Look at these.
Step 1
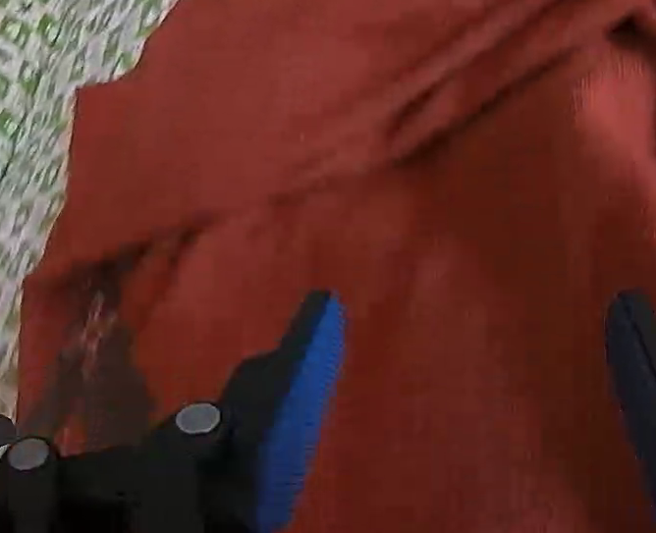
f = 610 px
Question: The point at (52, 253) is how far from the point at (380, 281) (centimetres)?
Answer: 26.6

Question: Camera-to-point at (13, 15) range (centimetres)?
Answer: 67.2

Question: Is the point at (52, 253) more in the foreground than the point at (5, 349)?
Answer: Yes

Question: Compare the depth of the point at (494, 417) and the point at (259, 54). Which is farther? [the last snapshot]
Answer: point at (259, 54)

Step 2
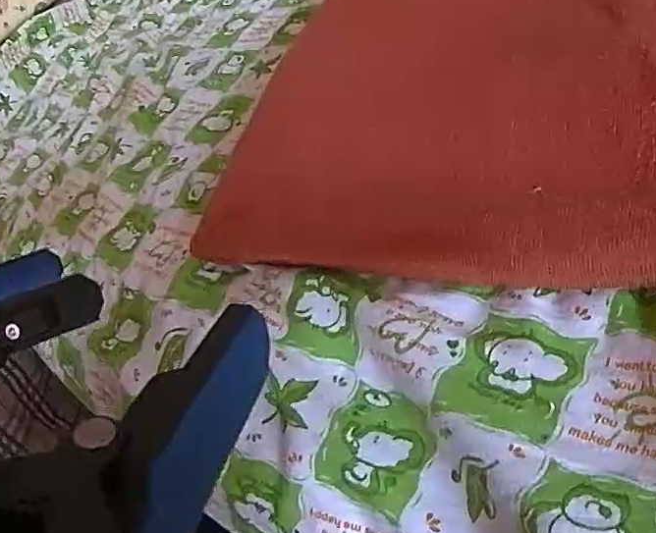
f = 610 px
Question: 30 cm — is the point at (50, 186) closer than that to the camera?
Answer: No

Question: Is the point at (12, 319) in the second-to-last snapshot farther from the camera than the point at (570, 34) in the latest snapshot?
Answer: Yes

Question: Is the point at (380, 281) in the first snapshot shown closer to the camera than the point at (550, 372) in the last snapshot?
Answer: No

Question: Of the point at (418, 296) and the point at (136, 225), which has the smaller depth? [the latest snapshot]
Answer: point at (418, 296)

